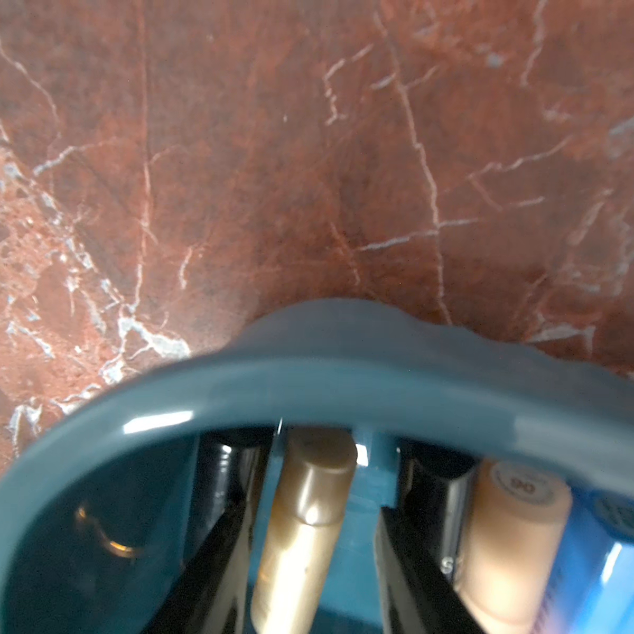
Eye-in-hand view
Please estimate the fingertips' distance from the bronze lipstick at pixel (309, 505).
Around 0.6 centimeters, I'd say.
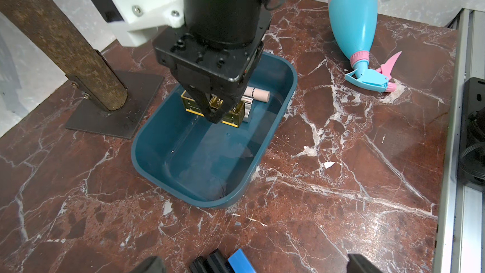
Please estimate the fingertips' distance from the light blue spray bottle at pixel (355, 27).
Around 41.0 centimeters, I'd say.
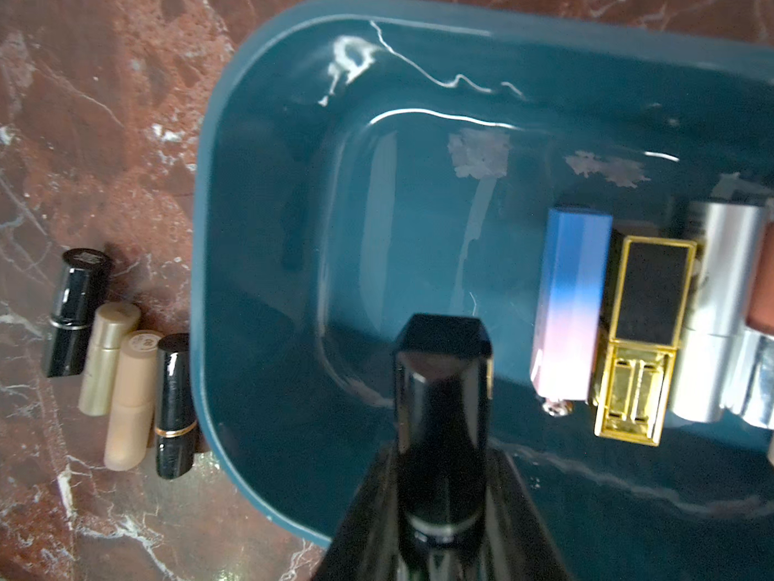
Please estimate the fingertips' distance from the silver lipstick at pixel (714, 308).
Around 10.6 centimeters, I'd say.
